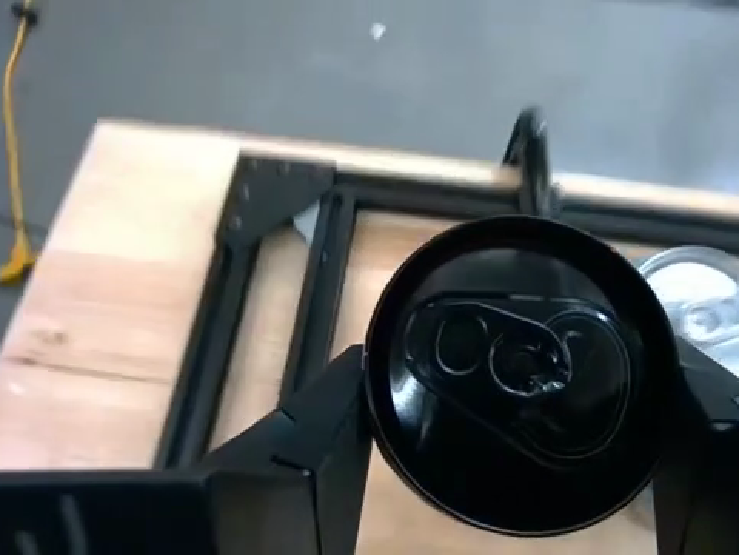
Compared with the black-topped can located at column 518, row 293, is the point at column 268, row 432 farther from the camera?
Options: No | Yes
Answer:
No
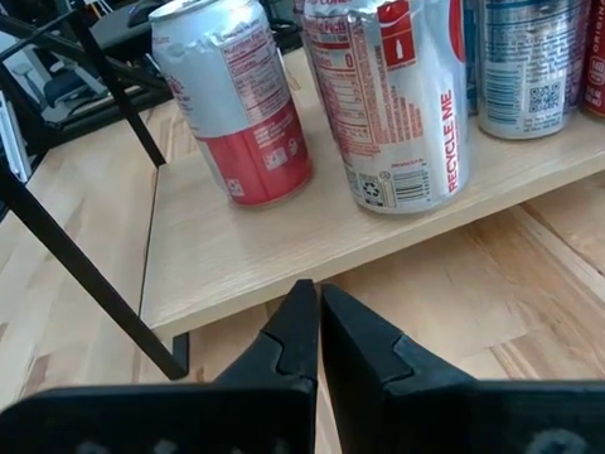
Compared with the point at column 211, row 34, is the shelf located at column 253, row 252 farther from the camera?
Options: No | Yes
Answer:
Yes
